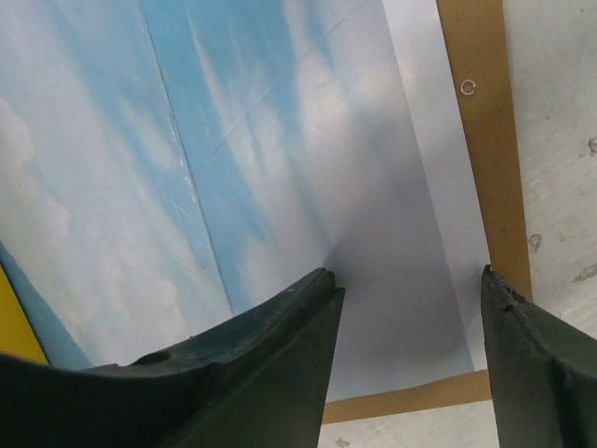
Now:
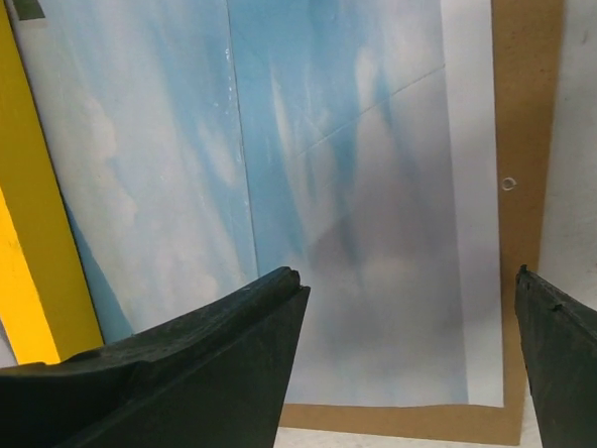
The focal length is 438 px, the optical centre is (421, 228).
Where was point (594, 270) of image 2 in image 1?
[587, 152]
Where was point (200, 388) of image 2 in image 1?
on the gripper
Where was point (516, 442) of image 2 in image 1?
hidden
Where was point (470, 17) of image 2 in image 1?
out of view
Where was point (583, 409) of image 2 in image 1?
on the gripper
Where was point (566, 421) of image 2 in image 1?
on the gripper
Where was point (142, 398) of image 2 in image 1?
on the gripper
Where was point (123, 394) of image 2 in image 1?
on the gripper
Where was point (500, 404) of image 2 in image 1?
hidden
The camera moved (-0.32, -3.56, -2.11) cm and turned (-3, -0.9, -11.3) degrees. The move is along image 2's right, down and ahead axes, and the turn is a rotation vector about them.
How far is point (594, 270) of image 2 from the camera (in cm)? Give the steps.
In image 1: (587, 152)
Lens distortion: small
With the camera's turn undone = (587, 152) rotated by (3, 0.9, 11.3) degrees = (610, 163)
Parallax in y = 163 - 270 = -107 px
Pixels from centre = 163 - 228 = -65 px
Depth = (focal length * move down - pixels from centre * move ahead) / parallax = (438 * (-3.56) - (-65) * (-2.11)) / (-107) = (-1559.28 - 137.15) / (-107) = -1696.43 / (-107) = 15.9 cm
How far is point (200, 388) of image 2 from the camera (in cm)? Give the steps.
In image 1: it moves with the camera, so can't triangulate
Depth by eye: about 8.3 cm
